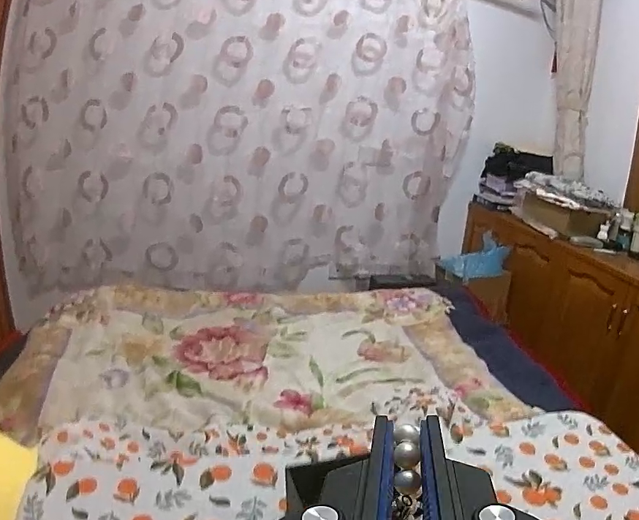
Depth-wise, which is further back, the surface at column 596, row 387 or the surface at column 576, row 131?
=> the surface at column 576, row 131
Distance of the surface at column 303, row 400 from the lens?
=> 3.2 ft
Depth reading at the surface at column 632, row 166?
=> 5.6 ft
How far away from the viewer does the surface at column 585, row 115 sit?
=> 6.4 ft
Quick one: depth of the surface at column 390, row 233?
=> 7.6 ft
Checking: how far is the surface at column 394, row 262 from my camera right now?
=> 7.7 ft
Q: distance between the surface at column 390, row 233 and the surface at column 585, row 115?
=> 4.0 ft
